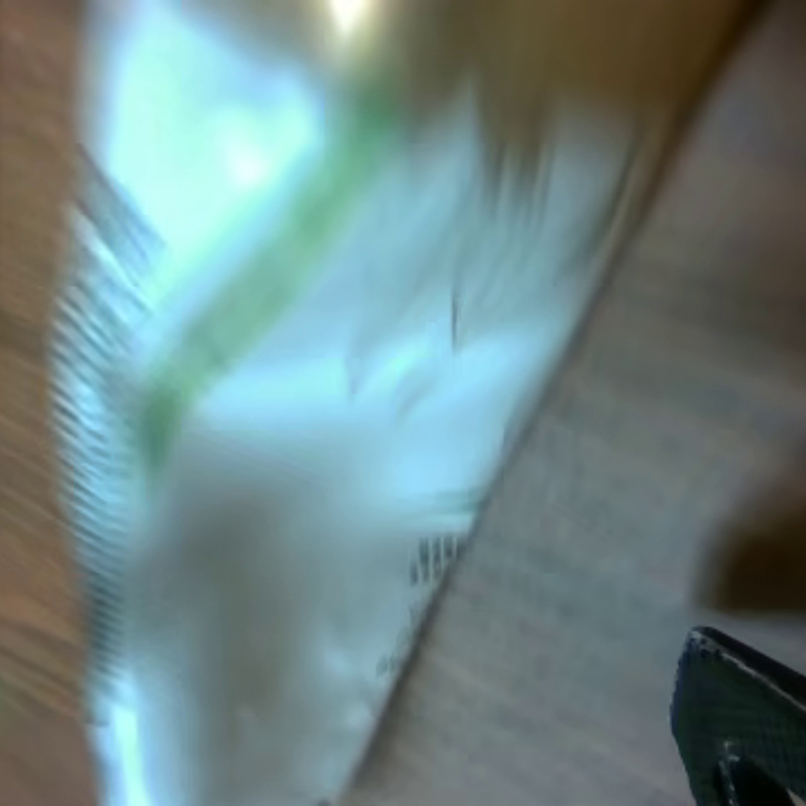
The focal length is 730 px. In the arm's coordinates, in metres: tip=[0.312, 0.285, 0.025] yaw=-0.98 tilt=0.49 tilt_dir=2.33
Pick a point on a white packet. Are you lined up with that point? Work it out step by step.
White packet: pixel (372, 160)
Spot straight below the gripper: (403, 537)
Gap right in the image ≈ -0.006 m
Gap up in the image ≈ 0.059 m
Image right, in the arm's axes = (cos(yaw), sin(yaw)) = (cos(-0.98), sin(-0.98)) = (0.557, -0.830)
Image up, in the arm's axes = (-sin(yaw), cos(yaw)) = (0.830, 0.557)
Move = gap right * image right + gap up * image up = -0.006 * (0.557, -0.830) + 0.059 * (0.830, 0.557) = (0.046, 0.038) m
Target = tip + move = (0.312, 0.285) + (0.046, 0.038) = (0.358, 0.323) m
Length of the move = sqrt(0.046^2 + 0.038^2) = 0.060 m
Lined up (within 0.02 m)? 0.060 >= 0.02, so no
